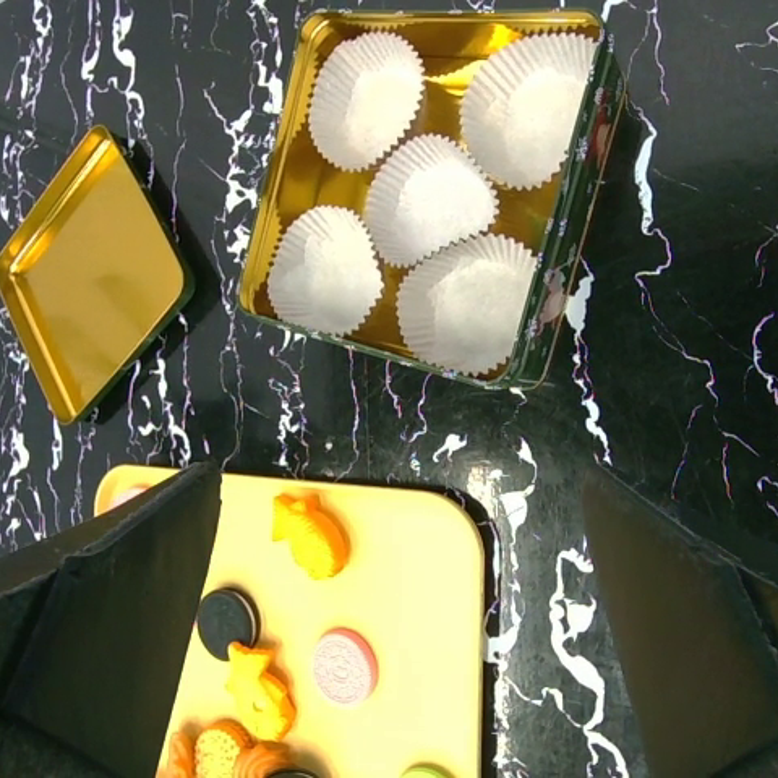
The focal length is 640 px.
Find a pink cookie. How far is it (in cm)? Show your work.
Position in the image: (342, 657)
Endpoints: (345, 629), (345, 705)
Span in the image = 705 - 629 = 76 px
Physical span ≈ 4.5 cm
Depth = focal length * physical span / span in the image = 640 * 4.5 / 76 = 37.9 cm
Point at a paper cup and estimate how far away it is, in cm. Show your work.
Position in the image: (522, 101)
Endpoints: (499, 180), (541, 34)
Span in the image = sqrt((541 - 499)^2 + (180 - 34)^2) = 152 px
Physical span ≈ 7.4 cm
Depth = focal length * physical span / span in the image = 640 * 7.4 / 152 = 31.2 cm
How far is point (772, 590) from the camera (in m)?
0.074
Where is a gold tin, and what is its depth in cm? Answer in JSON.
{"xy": [475, 39], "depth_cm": 33.0}
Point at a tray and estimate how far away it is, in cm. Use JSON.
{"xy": [91, 274], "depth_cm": 50.1}
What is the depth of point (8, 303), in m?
0.527
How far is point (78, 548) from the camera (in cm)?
9.3
